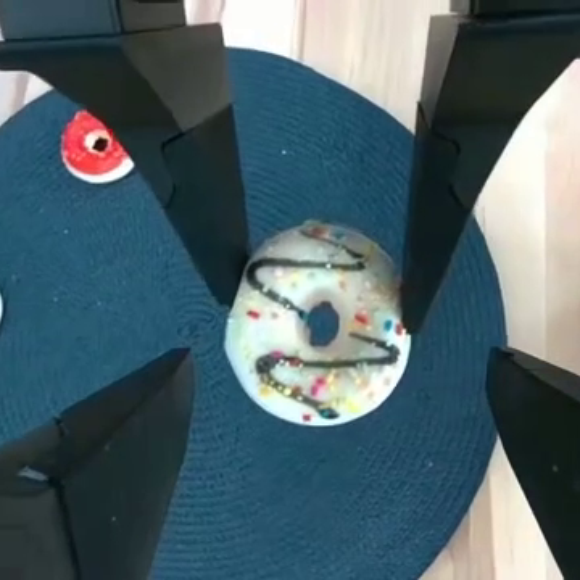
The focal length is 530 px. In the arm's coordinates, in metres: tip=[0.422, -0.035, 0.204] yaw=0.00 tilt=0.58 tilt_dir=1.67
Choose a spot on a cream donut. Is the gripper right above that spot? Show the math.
Cream donut: at (314, 384)
Going straight down, the gripper lands at: (351, 379)
Gap right in the picture: about -0.009 m
Gap up in the picture: about -0.001 m
Picture right, in the arm's axes = (cos(yaw), sin(yaw)) = (cos(0.00), sin(0.00)) = (1.000, 0.000)
Picture up, in the arm's axes = (-sin(yaw), cos(yaw)) = (0.000, 1.000)
Move = gap right * picture right + gap up * picture up = -0.009 * (1.000, 0.000) + (-0.001) * (0.000, 1.000) = (-0.009, -0.001) m
New position = tip + move = (0.422, -0.035) + (-0.009, -0.001) = (0.413, -0.036) m
Length of the move = sqrt((-0.009)^2 + (-0.001)^2) = 0.009 m
Lined up (within 0.02 m)? 0.009 < 0.02, so yes
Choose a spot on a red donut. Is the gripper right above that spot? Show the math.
Red donut: at (97, 160)
Going straight down, the gripper lands at: (351, 379)
Gap right in the picture: about -0.152 m
Gap up in the picture: about 0.142 m
Picture right, in the arm's axes = (cos(yaw), sin(yaw)) = (cos(0.00), sin(0.00)) = (1.000, 0.000)
Picture up, in the arm's axes = (-sin(yaw), cos(yaw)) = (0.000, 1.000)
Move = gap right * picture right + gap up * picture up = -0.152 * (1.000, 0.000) + 0.142 * (0.000, 1.000) = (-0.152, 0.142) m
New position = tip + move = (0.422, -0.035) + (-0.152, 0.142) = (0.270, 0.107) m
Length of the move = sqrt((-0.152)^2 + 0.142^2) = 0.208 m
Lined up (within 0.02 m)? 0.208 >= 0.02, so no
